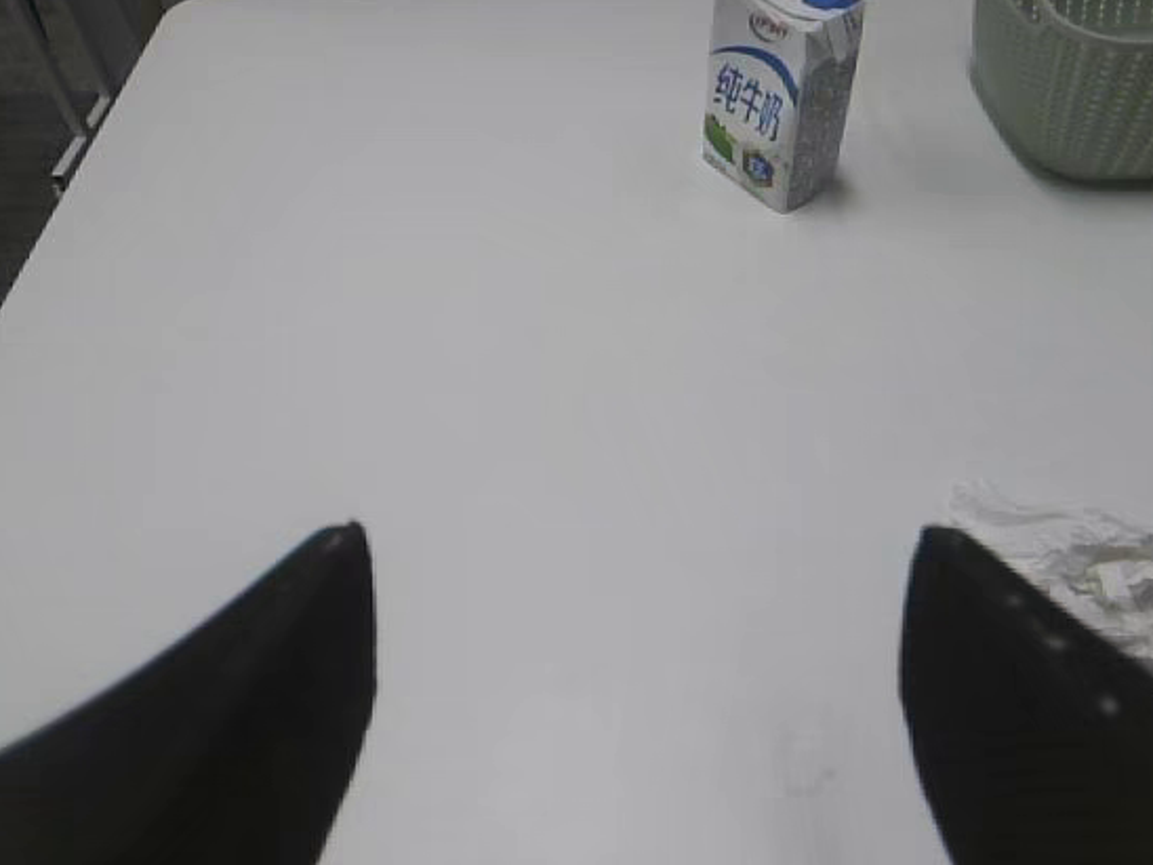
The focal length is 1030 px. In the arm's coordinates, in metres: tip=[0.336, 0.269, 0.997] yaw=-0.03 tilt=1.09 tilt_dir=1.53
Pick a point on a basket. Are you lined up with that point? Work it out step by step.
Basket: pixel (1086, 76)
Spot straight below the gripper: below the picture
Error right in the picture ≈ 0.216 m
Error up in the picture ≈ 0.353 m
Picture right, in the arm's axes = (cos(yaw), sin(yaw)) = (cos(-0.03), sin(-0.03)) = (1.000, -0.030)
Picture up, in the arm's axes = (-sin(yaw), cos(yaw)) = (0.030, 1.000)
Move = error right · picture right + error up · picture up = 0.216 · (1.000, -0.030) + 0.353 · (0.030, 1.000) = (0.227, 0.347) m
Goal = tip + move = (0.336, 0.269) + (0.227, 0.347) = (0.563, 0.616) m
Distance to move = √(0.227² + 0.347²) = 0.415 m
Lined up (within 0.02 m)? 0.415 ≥ 0.02, so no
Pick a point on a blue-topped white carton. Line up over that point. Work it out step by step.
Blue-topped white carton: pixel (787, 28)
Spot straight below the gripper: below the picture
Error right in the picture ≈ 0.074 m
Error up in the picture ≈ 0.348 m
Picture right, in the arm's axes = (cos(yaw), sin(yaw)) = (cos(-0.03), sin(-0.03)) = (1.000, -0.030)
Picture up, in the arm's axes = (-sin(yaw), cos(yaw)) = (0.030, 1.000)
Move = error right · picture right + error up · picture up = 0.074 · (1.000, -0.030) + 0.348 · (0.030, 1.000) = (0.084, 0.346) m
Goal = tip + move = (0.336, 0.269) + (0.084, 0.346) = (0.420, 0.615) m
Distance to move = √(0.084² + 0.346²) = 0.356 m
Lined up to begin with (within 0.02 m)? 0.356 ≥ 0.02, so no
